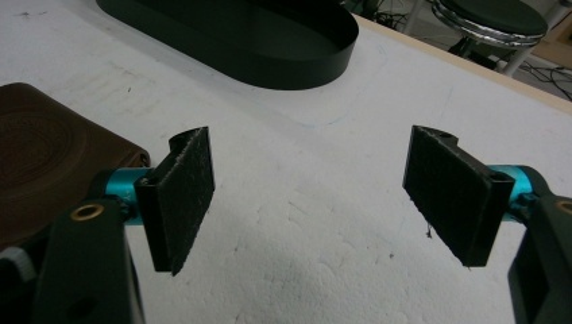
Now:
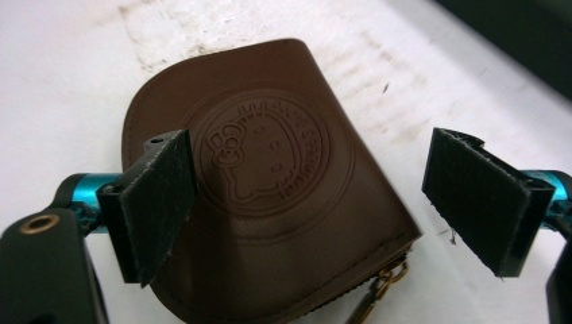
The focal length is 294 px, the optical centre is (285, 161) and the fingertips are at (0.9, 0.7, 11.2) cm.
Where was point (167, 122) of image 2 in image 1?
out of view
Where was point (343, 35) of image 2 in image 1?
[94, 65]
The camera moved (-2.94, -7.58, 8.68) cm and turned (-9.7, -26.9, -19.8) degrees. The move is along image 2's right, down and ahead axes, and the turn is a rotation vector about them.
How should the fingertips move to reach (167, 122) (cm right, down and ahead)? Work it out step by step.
Same point in image 1: out of view, so can't triangulate
Depth by eye ≈ 11.0 cm
Right of the camera = (x - centre x) · depth / focal length = (167 - 285) · 11.0 / 294 = -4.4 cm
Down from the camera = (y - centre y) · depth / focal length = (122 - 161) · 11.0 / 294 = -1.5 cm
Offset = (right, down, depth) - fingertips = (-4.4, -1.5, 11.0) - (0.9, 0.7, 11.2) = (-5.3, -2.2, -0.2) cm
Would the fingertips close on that exact spot? no
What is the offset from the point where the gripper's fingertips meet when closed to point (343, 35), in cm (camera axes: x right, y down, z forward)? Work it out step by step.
Same point in image 1: (94, 65)
Lens distortion: small
Corrected for the turn = (94, 65) rotated by (9.7, 26.9, 19.8) degrees = (291, -9)
Shift in x = 291 - 343 = -52 px
Pixels from centre = 291 - 285 = 6 px
Depth = (focal length · move right - pixels from centre · move ahead) / shift = (294 · (-2.94) - 6 · 8.68) / (-52) = (-864.36 - 52.08) / (-52) = -916.44 / (-52) = 17.6 cm
Right of the camera = (x - centre x) · depth / focal length = (343 - 285) · 17.6 / 294 = 3.5 cm
Down from the camera = (y - centre y) · depth / focal length = (35 - 161) · 17.6 / 294 = -7.5 cm
Offset = (right, down, depth) - fingertips = (3.5, -7.5, 17.6) - (0.9, 0.7, 11.2) = (2.6, -8.2, 6.4) cm
Would the fingertips close on that exact spot? no
